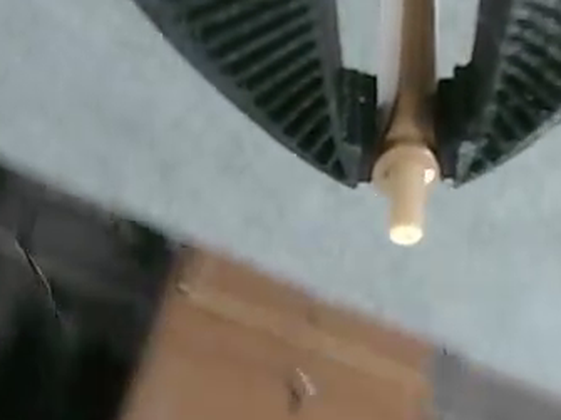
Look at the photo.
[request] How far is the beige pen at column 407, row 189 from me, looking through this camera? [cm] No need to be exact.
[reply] ~13cm
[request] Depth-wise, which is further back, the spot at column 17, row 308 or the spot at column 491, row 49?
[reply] the spot at column 17, row 308
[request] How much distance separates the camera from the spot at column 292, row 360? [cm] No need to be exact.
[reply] ~138cm
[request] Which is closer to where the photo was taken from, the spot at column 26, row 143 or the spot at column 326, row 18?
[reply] the spot at column 326, row 18
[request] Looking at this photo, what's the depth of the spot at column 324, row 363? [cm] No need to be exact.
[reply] ~140cm
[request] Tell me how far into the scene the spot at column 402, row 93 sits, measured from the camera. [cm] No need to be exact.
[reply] ~14cm
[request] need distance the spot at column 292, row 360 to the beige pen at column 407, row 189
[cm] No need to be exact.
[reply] ~129cm
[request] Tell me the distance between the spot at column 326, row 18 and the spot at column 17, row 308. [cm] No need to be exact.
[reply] ~176cm
